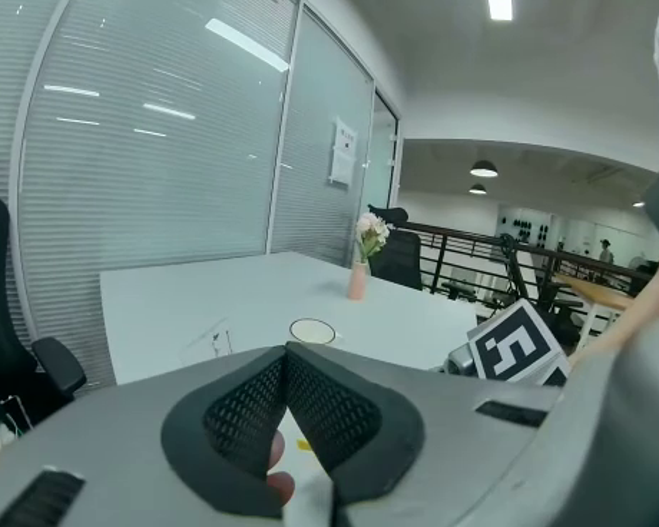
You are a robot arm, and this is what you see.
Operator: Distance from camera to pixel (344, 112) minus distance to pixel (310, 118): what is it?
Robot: I'd say 27.1 centimeters.
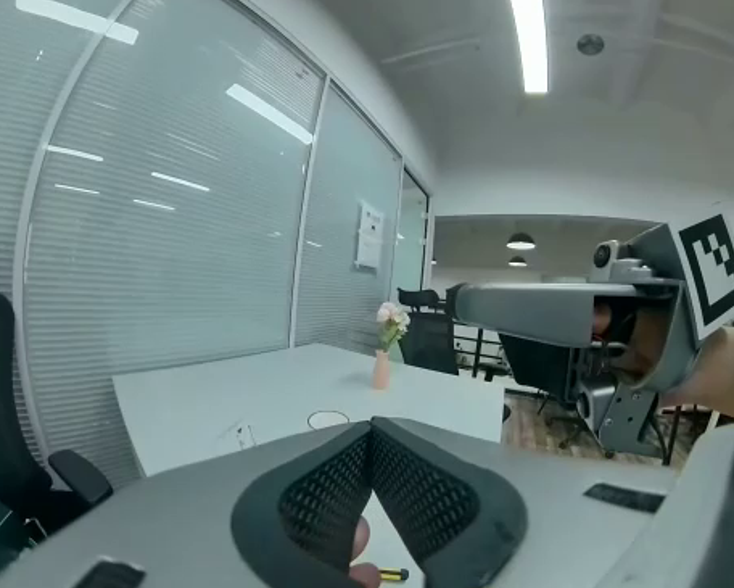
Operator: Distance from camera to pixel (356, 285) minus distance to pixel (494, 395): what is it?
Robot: I'd say 95.5 centimeters.
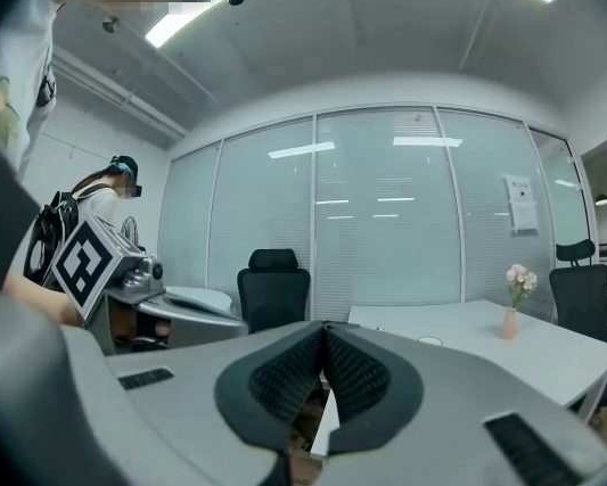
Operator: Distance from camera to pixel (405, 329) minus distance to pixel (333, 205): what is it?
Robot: I'd say -59.4 centimeters.
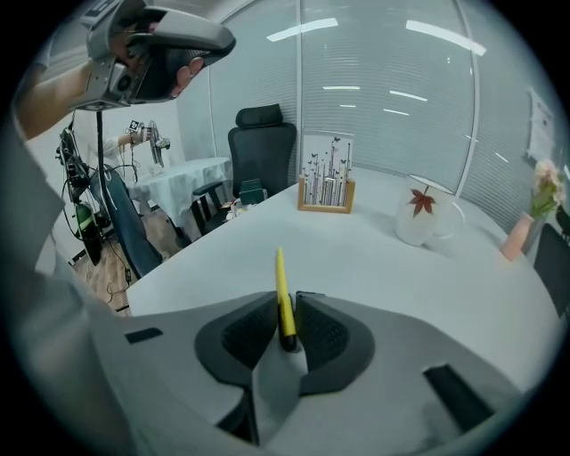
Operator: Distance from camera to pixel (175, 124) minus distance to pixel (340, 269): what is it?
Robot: I'd say 143.3 centimeters.
